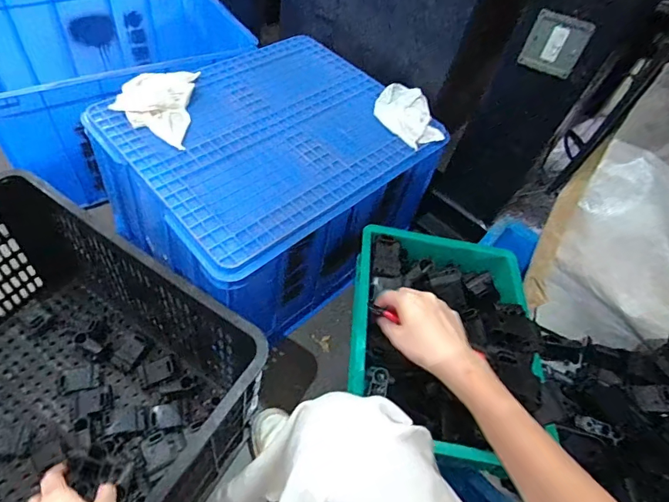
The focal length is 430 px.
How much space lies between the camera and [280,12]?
3.402 ft

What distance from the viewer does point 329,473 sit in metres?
0.373

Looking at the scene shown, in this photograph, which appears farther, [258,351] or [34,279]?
[34,279]

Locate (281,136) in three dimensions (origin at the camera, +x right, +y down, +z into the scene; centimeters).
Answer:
(-9.9, -21.3, 76.4)

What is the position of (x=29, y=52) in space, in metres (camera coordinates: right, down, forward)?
(-0.816, -0.530, 1.044)

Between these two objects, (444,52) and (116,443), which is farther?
(444,52)

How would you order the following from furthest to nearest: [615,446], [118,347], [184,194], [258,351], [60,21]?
[60,21] > [118,347] > [615,446] > [184,194] > [258,351]

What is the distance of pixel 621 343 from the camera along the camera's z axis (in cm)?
84.2

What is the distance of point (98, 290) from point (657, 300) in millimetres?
1064

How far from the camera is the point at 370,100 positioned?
863 millimetres

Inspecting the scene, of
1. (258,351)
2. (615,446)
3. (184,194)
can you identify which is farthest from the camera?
(615,446)

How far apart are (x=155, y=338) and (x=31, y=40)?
2.851 feet

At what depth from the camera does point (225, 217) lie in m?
0.644

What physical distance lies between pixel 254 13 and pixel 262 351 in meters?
0.911

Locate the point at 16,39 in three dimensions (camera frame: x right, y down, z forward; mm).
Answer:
(-824, -548, 1009)

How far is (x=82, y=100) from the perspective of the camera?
0.817 m

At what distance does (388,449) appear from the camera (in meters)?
0.391

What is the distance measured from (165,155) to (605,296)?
2.683 feet

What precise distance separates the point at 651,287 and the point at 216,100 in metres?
0.848

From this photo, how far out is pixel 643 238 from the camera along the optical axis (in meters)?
0.772

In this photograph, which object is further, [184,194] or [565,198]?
[565,198]

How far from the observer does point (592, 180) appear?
0.787 m

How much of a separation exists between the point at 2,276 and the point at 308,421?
70.7 centimetres
